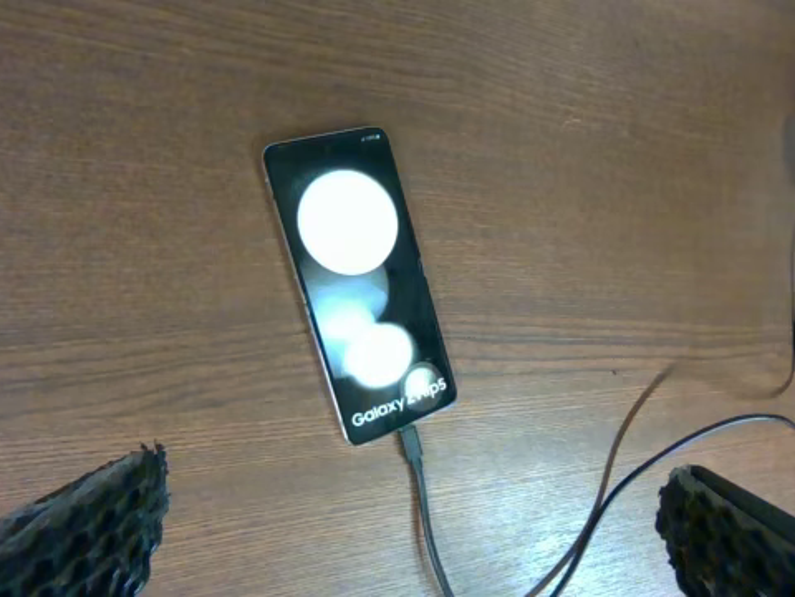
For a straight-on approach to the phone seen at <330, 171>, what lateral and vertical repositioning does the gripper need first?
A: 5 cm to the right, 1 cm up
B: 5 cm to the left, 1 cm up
B
